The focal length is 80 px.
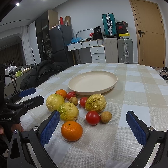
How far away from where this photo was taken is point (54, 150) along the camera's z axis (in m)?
0.113

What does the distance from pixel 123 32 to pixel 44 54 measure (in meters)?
3.230

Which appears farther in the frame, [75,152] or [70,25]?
[70,25]

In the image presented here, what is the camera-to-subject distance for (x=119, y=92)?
0.838 feet

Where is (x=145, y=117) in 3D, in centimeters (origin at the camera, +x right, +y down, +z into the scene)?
(14.7, 8.0, 13.8)

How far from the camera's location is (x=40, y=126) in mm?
69

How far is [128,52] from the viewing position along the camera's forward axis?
1.681 m

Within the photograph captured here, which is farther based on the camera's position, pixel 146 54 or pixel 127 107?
pixel 146 54

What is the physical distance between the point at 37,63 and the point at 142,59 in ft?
14.116

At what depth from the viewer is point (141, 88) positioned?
0.810 ft

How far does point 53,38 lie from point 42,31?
0.938 metres

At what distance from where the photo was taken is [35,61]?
121.25 inches

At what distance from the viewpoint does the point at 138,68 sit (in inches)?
18.01

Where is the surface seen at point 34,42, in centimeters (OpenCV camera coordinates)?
(-230.6, -190.1, 273.2)

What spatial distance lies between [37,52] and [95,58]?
2584mm

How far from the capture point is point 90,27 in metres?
2.269

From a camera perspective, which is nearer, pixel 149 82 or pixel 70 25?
pixel 149 82
